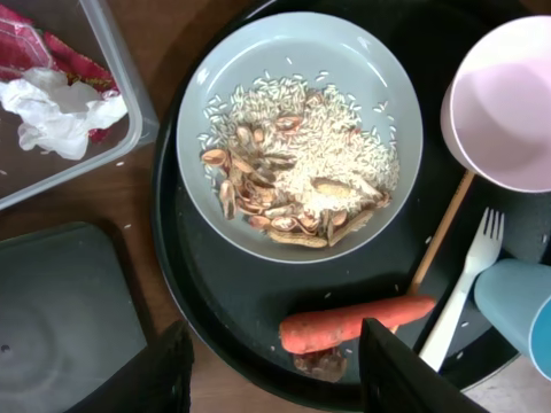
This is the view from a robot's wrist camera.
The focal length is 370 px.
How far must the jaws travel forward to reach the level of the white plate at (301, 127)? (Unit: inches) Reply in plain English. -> Ignoring sideways offset, the white plate at (301, 127) is ahead of the fingertips along the tool axis by 8.3 inches.
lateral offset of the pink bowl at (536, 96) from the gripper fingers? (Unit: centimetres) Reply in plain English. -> To line the gripper up with the pink bowl at (536, 96), it needs to move 20.6 centimetres to the right.
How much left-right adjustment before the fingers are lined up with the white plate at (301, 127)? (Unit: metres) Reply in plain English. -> Relative to the jaws, the side-to-side position of the white plate at (301, 127) is 0.017 metres to the right.
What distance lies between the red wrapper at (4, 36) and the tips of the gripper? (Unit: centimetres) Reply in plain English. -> The distance from the fingertips to the red wrapper at (4, 36) is 30.3 centimetres.
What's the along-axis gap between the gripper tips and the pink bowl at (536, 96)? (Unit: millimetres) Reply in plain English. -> The axial distance from the jaws to the pink bowl at (536, 96) is 233 millimetres.
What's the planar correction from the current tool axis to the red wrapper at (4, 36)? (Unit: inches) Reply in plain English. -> In gripper coordinates, pointing the fingers straight at the red wrapper at (4, 36) calls for a shift of 7.8 inches to the left and 2.6 inches up.
